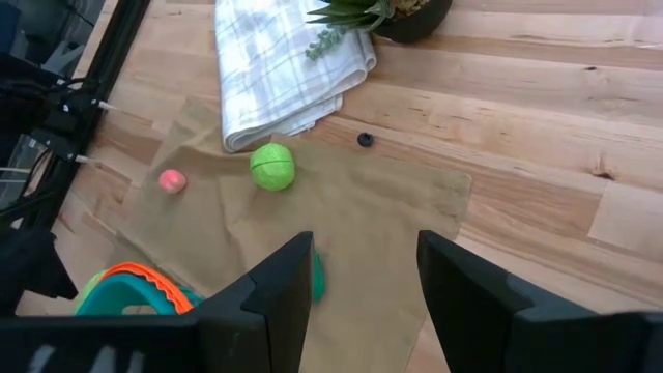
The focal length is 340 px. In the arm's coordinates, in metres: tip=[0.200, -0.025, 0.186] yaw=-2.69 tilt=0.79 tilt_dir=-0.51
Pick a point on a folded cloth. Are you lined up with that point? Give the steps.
Folded cloth: at (280, 63)
Where the gripper would land if lowered vertically: (472, 263)
Error right in the picture ≈ -0.190 m
Error up in the picture ≈ 0.237 m
Picture right, in the arm's axes = (cos(yaw), sin(yaw)) = (cos(-2.69), sin(-2.69)) = (-0.900, -0.436)
Picture up, in the arm's axes = (-sin(yaw), cos(yaw)) = (0.436, -0.900)
Move = error right × picture right + error up × picture up = -0.190 × (-0.900, -0.436) + 0.237 × (0.436, -0.900) = (0.274, -0.130) m
Target = tip + move = (0.200, -0.025) + (0.274, -0.130) = (0.474, -0.155) m
Length of the move = √(0.274² + (-0.130)²) = 0.303 m
Lined up (within 0.02 m)? 0.303 ≥ 0.02, so no
